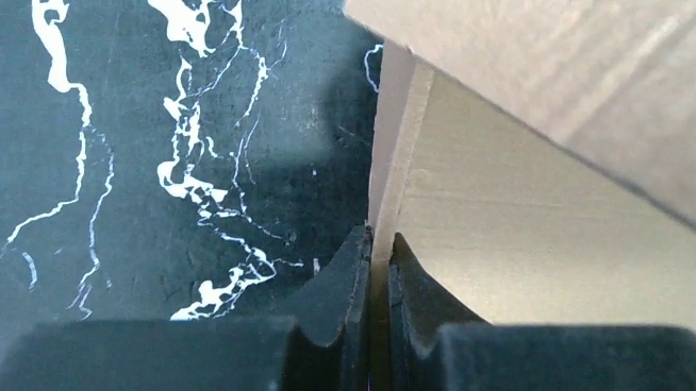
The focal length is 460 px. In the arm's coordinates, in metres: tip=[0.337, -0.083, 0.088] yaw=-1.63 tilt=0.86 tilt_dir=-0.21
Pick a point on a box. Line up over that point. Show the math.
Box: pixel (536, 200)
Spot straight below the gripper: (356, 219)
Error right in the picture ≈ 0.075 m
Error up in the picture ≈ 0.010 m
Picture right, in the arm's axes = (cos(yaw), sin(yaw)) = (cos(-1.63), sin(-1.63)) = (-0.059, -0.998)
Picture up, in the arm's axes = (-sin(yaw), cos(yaw)) = (0.998, -0.059)
Move = error right · picture right + error up · picture up = 0.075 · (-0.059, -0.998) + 0.010 · (0.998, -0.059) = (0.006, -0.075) m
Target = tip + move = (0.337, -0.083) + (0.006, -0.075) = (0.343, -0.158) m
Distance to move = √(0.006² + (-0.075)²) = 0.075 m
Already lined up (within 0.02 m)? 0.075 ≥ 0.02, so no
